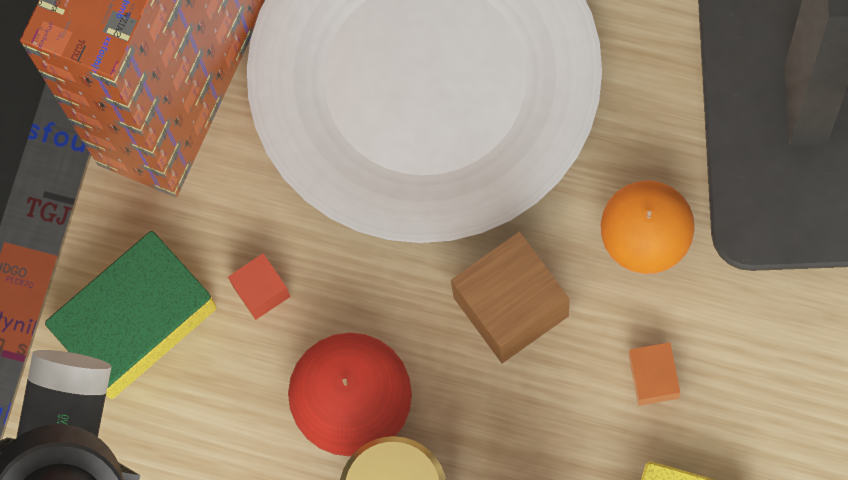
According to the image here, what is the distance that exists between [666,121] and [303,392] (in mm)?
313

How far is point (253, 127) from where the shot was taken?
1837 millimetres

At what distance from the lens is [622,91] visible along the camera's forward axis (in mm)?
1830

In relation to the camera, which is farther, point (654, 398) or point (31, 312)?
point (31, 312)

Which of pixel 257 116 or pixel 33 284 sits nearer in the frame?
pixel 257 116

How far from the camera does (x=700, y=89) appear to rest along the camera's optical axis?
5.998ft

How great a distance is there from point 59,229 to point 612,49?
100.7 centimetres

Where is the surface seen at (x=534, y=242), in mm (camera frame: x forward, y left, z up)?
(1808, -74, -2)

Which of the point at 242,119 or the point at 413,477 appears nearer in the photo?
the point at 413,477

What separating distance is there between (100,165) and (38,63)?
0.230 metres

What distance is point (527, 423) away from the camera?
5.839 ft

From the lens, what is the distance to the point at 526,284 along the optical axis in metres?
1.746

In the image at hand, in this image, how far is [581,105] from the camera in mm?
1811

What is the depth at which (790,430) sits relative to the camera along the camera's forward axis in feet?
5.808

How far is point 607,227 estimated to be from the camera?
176.4 centimetres

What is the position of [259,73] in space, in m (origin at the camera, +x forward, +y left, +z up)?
(1.826, 0.111, 0.112)

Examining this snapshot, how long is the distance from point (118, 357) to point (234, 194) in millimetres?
143
